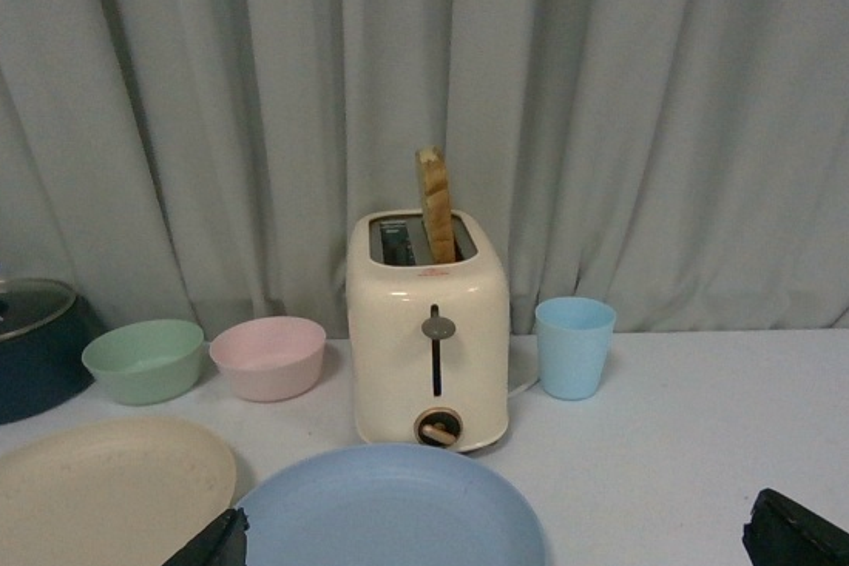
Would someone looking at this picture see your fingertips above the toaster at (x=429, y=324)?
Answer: No.
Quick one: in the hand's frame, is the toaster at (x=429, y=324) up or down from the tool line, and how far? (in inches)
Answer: The gripper's vertical error to the toaster at (x=429, y=324), expressed in its own frame, is 4.8 inches down.
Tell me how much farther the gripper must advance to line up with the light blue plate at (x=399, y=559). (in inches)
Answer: I'd say 9.0 inches.
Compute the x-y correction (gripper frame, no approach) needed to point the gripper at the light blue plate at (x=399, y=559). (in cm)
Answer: Move the gripper 2.5 centimetres to the left and 25.5 centimetres down.
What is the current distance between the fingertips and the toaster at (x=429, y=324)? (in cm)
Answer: The toaster at (x=429, y=324) is 34.9 centimetres away.
